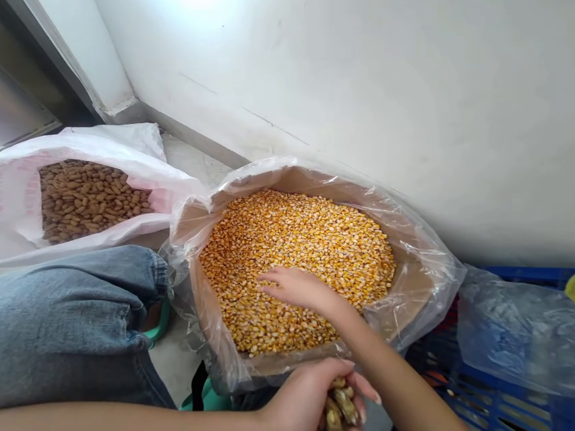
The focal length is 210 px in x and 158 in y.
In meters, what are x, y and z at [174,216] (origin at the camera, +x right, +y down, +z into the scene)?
(-0.191, 0.002, 0.329)

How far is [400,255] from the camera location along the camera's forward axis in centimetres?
54.4

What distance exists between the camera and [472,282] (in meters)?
0.49

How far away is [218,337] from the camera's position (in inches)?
12.24

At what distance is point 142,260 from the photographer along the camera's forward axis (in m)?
0.34

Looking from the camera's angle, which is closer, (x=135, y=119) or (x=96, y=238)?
(x=96, y=238)

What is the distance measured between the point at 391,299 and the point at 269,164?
41.1 cm

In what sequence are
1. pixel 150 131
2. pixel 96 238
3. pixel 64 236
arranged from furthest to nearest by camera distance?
pixel 150 131 → pixel 64 236 → pixel 96 238

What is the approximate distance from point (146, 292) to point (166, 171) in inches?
11.58

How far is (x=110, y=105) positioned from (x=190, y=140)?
235mm

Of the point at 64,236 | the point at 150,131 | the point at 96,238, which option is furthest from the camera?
the point at 150,131

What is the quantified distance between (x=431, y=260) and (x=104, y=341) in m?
0.54

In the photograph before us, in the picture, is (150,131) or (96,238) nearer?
(96,238)

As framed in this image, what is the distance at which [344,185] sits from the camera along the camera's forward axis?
0.47m

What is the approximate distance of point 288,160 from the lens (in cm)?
42.1

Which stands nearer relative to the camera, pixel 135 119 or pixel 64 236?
pixel 64 236

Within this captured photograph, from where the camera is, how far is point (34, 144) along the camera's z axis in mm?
223

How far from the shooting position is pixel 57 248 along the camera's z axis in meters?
0.30

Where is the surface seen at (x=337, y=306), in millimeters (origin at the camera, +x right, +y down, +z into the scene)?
(59, 152, 287)

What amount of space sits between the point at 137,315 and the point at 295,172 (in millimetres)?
396

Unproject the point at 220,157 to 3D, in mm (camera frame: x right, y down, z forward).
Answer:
(-227, -261, 680)

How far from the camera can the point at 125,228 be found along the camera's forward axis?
1.246ft

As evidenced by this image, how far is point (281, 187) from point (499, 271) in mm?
524
